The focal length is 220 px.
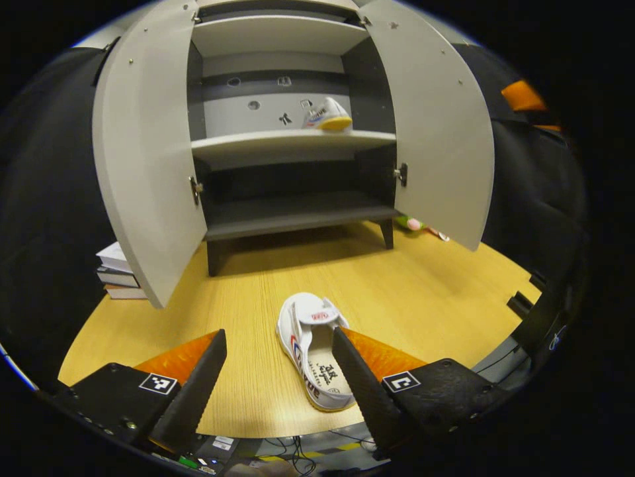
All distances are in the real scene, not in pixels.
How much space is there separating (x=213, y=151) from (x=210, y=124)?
9.19 inches

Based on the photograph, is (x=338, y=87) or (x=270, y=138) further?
(x=338, y=87)

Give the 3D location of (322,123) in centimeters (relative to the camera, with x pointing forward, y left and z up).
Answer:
(35.9, -1.9, 25.4)

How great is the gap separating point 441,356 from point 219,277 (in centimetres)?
47.7

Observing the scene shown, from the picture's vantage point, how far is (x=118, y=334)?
24.0cm

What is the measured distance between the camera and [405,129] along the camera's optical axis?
1.245ft

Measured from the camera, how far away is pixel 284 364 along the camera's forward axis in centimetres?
25.3

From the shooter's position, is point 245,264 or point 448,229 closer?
point 448,229

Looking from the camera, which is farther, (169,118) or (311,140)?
(311,140)

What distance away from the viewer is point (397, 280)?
16.21 inches

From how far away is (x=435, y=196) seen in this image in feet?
1.208

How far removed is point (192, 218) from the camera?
0.347 metres

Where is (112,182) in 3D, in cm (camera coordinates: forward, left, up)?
(11.7, 18.1, 6.0)

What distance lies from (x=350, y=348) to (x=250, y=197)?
1.881 feet

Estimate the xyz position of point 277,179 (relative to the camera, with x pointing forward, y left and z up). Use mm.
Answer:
(606, 116, 203)

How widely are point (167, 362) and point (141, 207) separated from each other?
7.54 inches

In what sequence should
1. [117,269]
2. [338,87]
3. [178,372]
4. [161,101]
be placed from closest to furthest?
1. [178,372]
2. [161,101]
3. [117,269]
4. [338,87]

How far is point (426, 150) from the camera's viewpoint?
0.351 m

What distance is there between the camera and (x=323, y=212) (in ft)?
1.557

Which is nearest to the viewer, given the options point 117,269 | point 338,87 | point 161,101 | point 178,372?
point 178,372

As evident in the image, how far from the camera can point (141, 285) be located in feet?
0.563

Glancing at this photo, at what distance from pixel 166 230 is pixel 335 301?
1.009ft

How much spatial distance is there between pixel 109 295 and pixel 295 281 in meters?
0.515
